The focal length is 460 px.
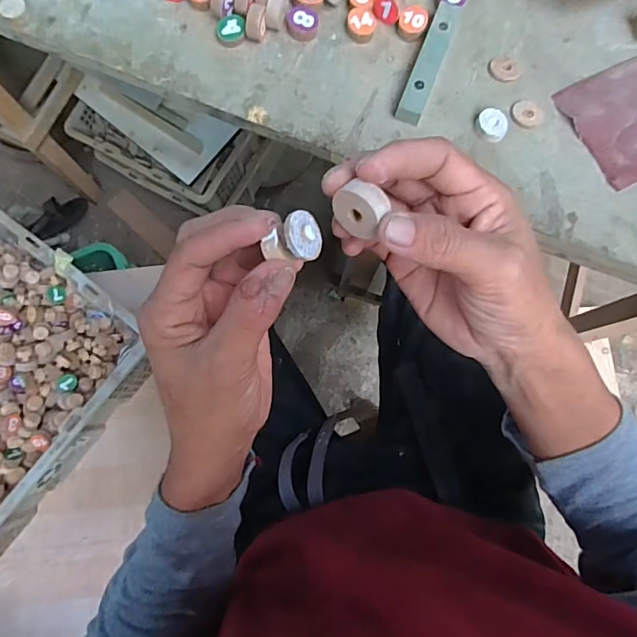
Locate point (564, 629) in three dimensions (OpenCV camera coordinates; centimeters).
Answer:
(10.9, 13.8, 20.8)

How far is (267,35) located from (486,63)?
0.623 ft

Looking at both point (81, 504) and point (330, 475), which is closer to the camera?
point (330, 475)

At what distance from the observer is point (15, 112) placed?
813 millimetres

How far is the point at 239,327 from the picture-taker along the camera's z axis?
8.38 inches

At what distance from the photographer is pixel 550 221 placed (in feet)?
1.210

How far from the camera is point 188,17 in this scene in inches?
15.51

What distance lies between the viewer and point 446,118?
38.3 cm

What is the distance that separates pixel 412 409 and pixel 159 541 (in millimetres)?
264

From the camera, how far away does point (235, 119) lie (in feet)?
1.261

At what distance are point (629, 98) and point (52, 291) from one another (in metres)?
0.717

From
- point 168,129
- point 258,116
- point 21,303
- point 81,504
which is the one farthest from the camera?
point 168,129

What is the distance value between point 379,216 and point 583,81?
0.313 m

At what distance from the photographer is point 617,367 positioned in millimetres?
1128

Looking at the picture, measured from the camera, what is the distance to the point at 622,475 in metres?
0.304

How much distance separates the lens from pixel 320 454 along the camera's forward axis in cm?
50.4

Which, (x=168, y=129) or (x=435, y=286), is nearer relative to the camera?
(x=435, y=286)

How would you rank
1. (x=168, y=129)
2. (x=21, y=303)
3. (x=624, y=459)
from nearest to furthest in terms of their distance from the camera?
(x=624, y=459) → (x=21, y=303) → (x=168, y=129)

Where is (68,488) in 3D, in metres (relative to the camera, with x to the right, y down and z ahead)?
(-0.411, 0.279, 0.759)

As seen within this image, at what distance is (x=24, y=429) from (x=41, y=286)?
206 millimetres

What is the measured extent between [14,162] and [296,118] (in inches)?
43.57

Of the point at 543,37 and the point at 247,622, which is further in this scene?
the point at 543,37

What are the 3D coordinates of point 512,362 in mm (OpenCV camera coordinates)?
(109, 25, 260)
